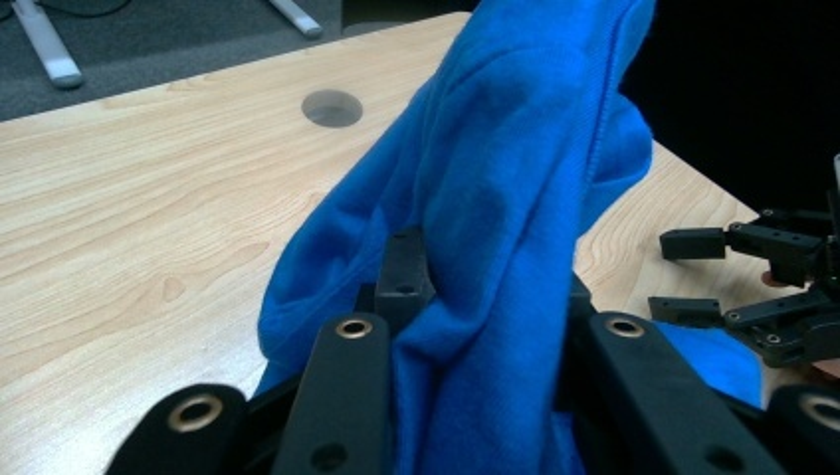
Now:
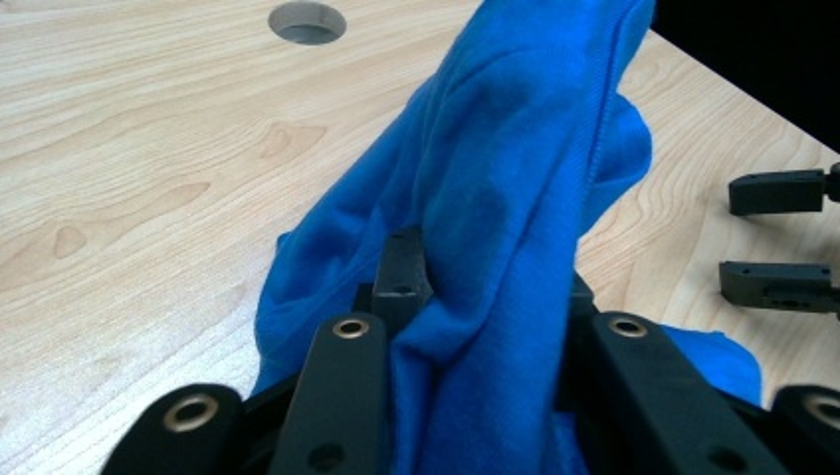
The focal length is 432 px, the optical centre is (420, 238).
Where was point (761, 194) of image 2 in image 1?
[682, 245]
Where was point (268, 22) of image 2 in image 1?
[301, 108]
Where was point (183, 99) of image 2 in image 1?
[243, 176]
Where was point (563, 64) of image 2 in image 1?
moved
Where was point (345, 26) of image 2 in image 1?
[362, 110]
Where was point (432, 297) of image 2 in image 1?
on the gripper
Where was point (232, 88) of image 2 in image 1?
[279, 165]
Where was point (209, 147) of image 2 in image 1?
[266, 214]
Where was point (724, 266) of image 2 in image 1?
[650, 300]
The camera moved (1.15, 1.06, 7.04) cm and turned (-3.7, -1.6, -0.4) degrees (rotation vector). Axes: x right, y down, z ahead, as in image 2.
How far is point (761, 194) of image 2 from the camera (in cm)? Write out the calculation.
In image 1: (682, 245)
Lens distortion: small
Corrected for the turn = (682, 245) rotated by (3.7, 1.6, 0.4) degrees = (699, 219)
Parallax in x = 699 - 761 = -62 px
Pixels from centre = 699 - 420 = 279 px
Depth = (focal length * move right - pixels from centre * move ahead) / parallax = (432 * 1.15 - 279 * 7.04) / (-62) = (496.8 - 1964.16) / (-62) = -1467.36 / (-62) = 23.7 cm
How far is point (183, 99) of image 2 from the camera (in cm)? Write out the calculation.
In image 1: (243, 176)
Lens distortion: small
Corrected for the turn = (243, 176) rotated by (3.7, 1.6, 0.4) degrees = (256, 147)
Parallax in x = 256 - 183 = 73 px
Pixels from centre = 256 - 420 = -164 px
Depth = (focal length * move right - pixels from centre * move ahead) / parallax = (432 * 1.15 - (-164) * 7.04) / 73 = (496.8 - (-1154.56)) / 73 = 1651.36 / 73 = 22.6 cm
